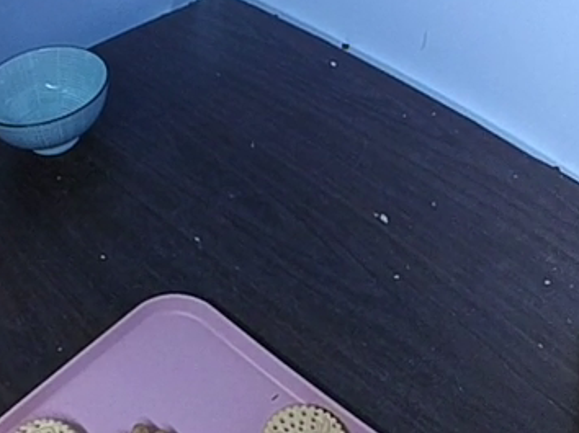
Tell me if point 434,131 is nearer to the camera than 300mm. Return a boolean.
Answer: false
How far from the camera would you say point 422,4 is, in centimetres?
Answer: Close to 52.5cm.
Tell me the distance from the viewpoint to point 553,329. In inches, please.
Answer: About 14.4in.
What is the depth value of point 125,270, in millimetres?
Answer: 368mm or so.
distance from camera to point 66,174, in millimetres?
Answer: Approximately 424mm.
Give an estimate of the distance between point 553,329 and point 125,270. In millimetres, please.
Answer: Approximately 307mm.
